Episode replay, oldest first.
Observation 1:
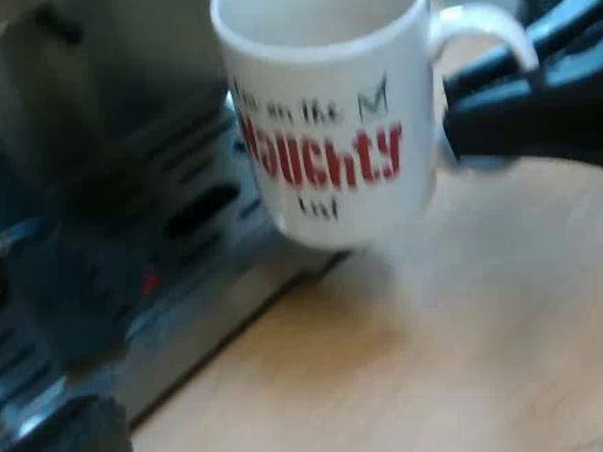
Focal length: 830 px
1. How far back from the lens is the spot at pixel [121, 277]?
The range from the camera to the spot at pixel [121, 277] is 17.3 inches.
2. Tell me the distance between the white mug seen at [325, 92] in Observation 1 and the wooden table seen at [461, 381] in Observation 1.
Taking depth into account, the white mug seen at [325, 92] in Observation 1 and the wooden table seen at [461, 381] in Observation 1 are 8.9 inches apart.
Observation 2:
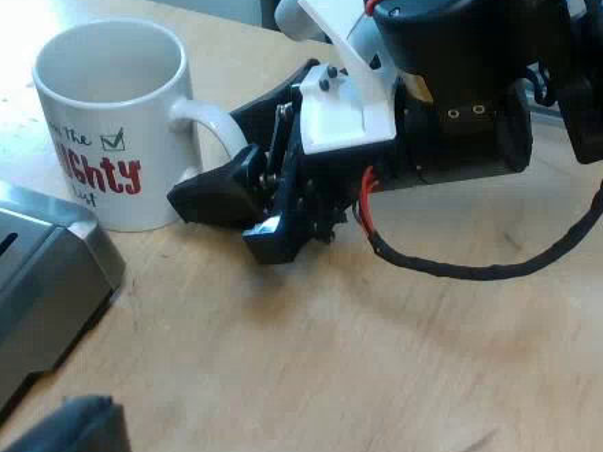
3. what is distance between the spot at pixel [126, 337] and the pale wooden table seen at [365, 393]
The real-world distance between the spot at pixel [126, 337] and the pale wooden table seen at [365, 393] is approximately 5.1 inches.
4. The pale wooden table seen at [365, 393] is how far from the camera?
Seen from the camera, the pale wooden table seen at [365, 393] lies at a depth of 16.5 inches.
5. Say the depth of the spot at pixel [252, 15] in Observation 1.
The distance between the lens and the spot at pixel [252, 15] in Observation 1 is 13.0 inches.
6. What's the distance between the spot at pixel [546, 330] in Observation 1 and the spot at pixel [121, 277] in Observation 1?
The direct distance between the spot at pixel [546, 330] in Observation 1 and the spot at pixel [121, 277] in Observation 1 works out to 9.6 inches.
